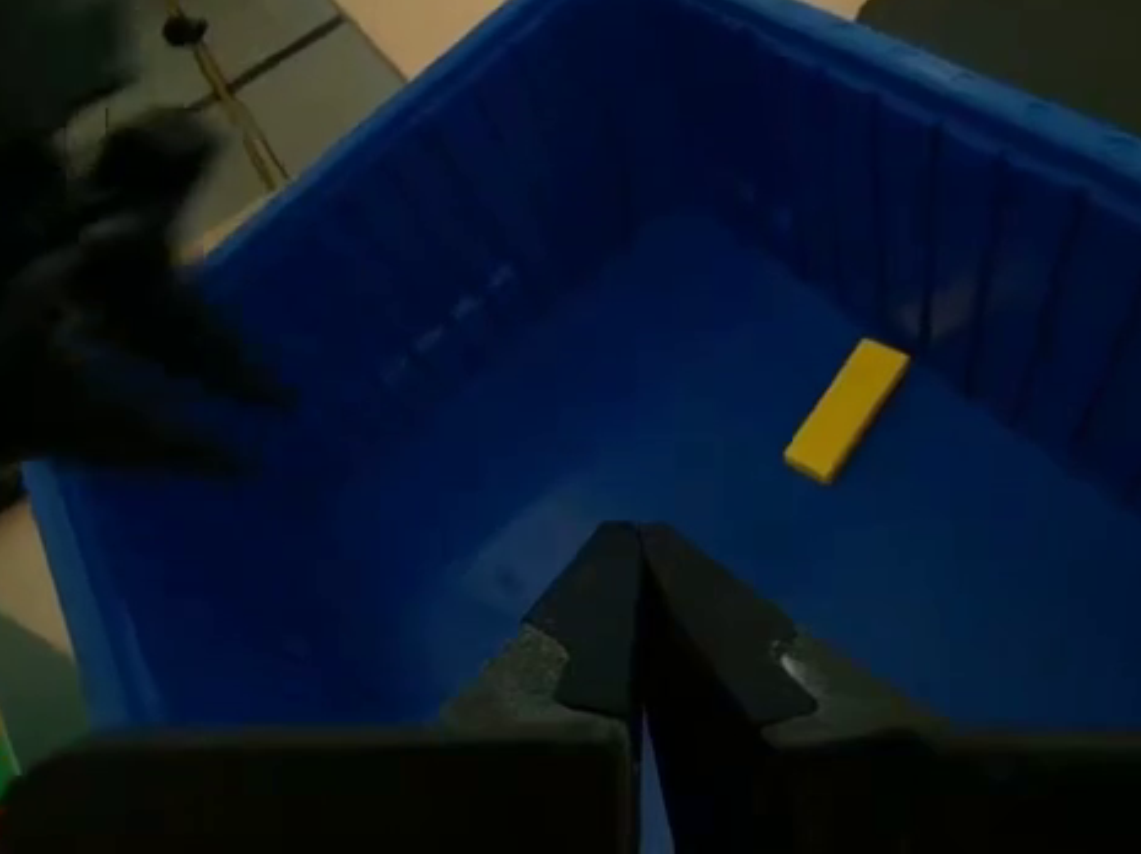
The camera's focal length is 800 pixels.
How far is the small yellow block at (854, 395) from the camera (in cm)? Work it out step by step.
Physical size ≈ 9.0 cm
Endpoints: (804, 471), (887, 347)
Size in the image = √((887 − 804)² + (471 − 347)²) = 149 px
Depth = focal length × physical size / size in the image = 800 × 9.0 / 149 = 48.3 cm
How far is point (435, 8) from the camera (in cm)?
86.4
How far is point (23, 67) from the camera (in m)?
0.204
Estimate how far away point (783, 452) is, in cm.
47.8
